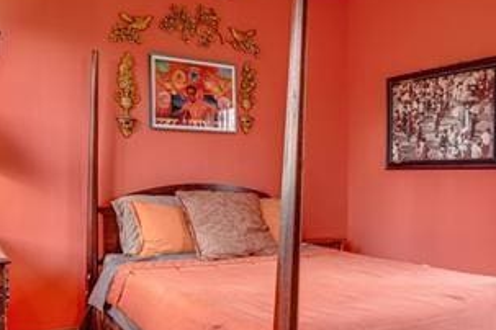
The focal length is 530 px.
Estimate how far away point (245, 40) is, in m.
3.928
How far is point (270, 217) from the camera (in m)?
3.588
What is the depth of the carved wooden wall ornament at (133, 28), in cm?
344.1
